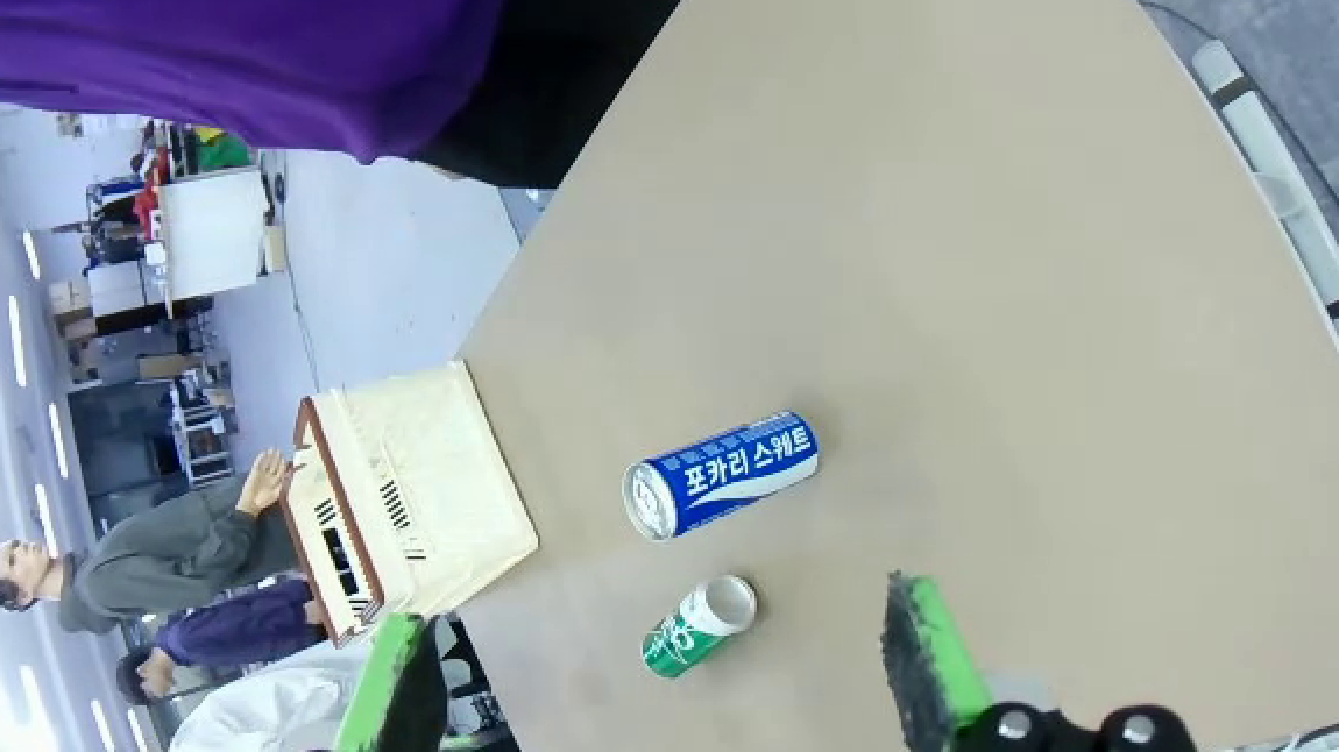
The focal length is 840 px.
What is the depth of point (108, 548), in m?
1.632
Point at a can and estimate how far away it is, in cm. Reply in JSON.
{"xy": [683, 487], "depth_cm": 50.4}
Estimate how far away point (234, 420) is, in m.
6.730
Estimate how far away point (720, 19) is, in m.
0.555
